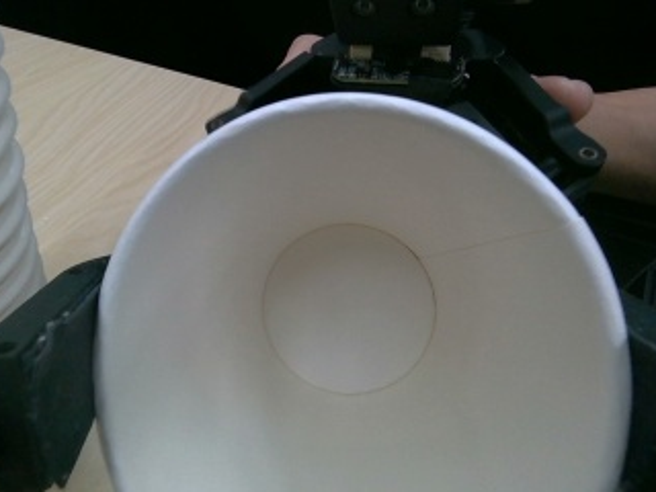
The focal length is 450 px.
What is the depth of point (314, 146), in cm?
7.5
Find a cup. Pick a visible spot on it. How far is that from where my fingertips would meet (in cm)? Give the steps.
Where the fingertips would meet: at (312, 275), depth ≈ 11.4 cm
Cup: at (353, 308), depth ≈ 9.6 cm
Forward = object depth − fingertip depth = 9.6 − 11.4 = -1.8 cm
Right of the fingertips ≈ 0.7 cm
Down from the fingertips ≈ 0.6 cm
Straight-line distance = √(forward² + right² + down²) = √((-1.8)² + 0.7² + 0.6²) = 2.0 cm
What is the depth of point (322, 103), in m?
0.07
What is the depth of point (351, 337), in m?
0.10
